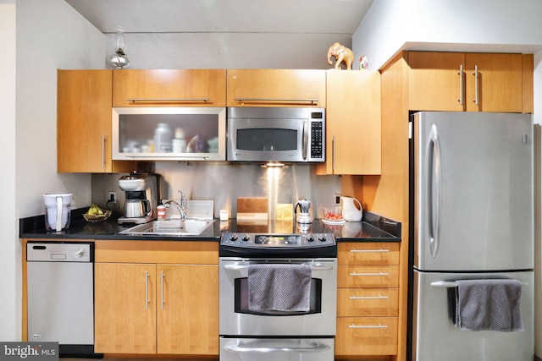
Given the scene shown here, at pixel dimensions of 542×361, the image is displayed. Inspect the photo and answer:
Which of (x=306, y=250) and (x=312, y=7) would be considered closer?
(x=306, y=250)

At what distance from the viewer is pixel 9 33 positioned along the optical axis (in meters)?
1.79

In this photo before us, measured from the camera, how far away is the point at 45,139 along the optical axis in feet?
6.64

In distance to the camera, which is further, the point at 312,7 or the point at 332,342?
the point at 312,7

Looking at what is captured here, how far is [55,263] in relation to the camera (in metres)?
1.81

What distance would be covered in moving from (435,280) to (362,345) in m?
0.64

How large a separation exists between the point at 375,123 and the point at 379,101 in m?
0.18

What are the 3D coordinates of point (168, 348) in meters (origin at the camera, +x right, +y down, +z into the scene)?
(-0.69, 1.13, 1.81)

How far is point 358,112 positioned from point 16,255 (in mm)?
2586

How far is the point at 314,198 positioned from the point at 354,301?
0.98 meters

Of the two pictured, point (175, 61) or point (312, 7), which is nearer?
point (312, 7)

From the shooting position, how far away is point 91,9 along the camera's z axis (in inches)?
90.1

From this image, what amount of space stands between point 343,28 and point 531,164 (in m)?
1.80

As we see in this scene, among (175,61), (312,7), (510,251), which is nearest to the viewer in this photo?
(510,251)

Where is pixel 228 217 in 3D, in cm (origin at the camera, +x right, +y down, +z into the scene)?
(-39, 34, 246)

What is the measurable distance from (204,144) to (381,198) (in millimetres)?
1438

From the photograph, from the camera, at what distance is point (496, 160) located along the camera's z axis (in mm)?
1663

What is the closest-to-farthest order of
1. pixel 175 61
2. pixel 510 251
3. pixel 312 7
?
pixel 510 251, pixel 312 7, pixel 175 61

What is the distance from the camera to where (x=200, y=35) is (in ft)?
8.51

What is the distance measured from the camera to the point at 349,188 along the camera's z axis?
8.27 feet

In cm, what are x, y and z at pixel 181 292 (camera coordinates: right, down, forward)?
(-59, 75, 180)

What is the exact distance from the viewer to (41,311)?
5.94 ft

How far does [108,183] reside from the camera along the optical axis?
8.39 feet
